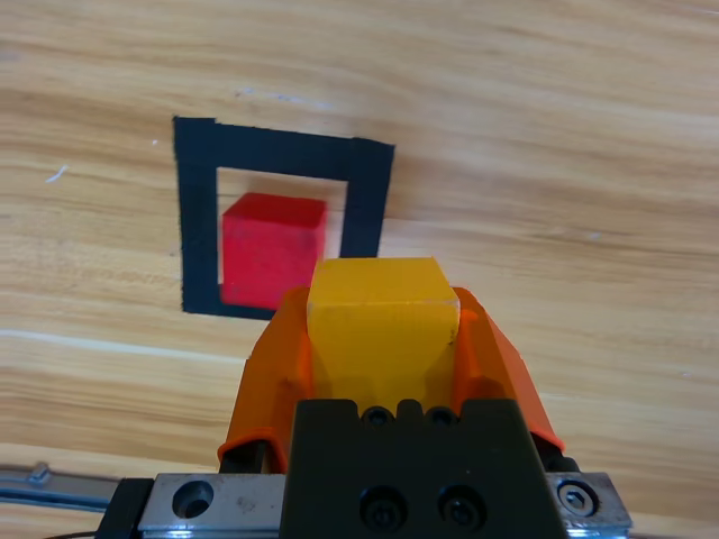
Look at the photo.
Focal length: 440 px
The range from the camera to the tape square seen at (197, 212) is 21.8 cm.
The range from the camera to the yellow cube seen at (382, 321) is 11.5 cm.
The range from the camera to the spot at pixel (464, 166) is 20.5 cm.
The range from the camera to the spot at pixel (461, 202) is 21.3 cm.
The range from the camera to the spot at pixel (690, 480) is 28.8 cm.
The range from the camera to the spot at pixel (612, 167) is 20.3 cm.
